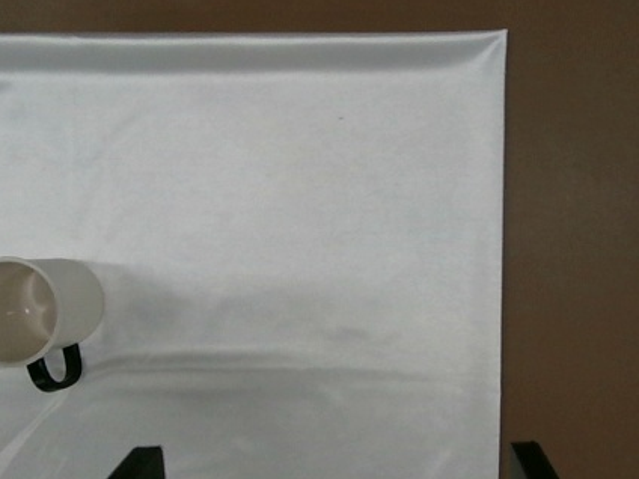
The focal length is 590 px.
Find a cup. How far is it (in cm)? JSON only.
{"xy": [23, 309], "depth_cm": 57.4}
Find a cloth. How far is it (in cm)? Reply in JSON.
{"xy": [278, 204], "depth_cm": 57.2}
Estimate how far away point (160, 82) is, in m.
0.57
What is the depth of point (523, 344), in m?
0.57
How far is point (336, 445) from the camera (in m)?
0.57
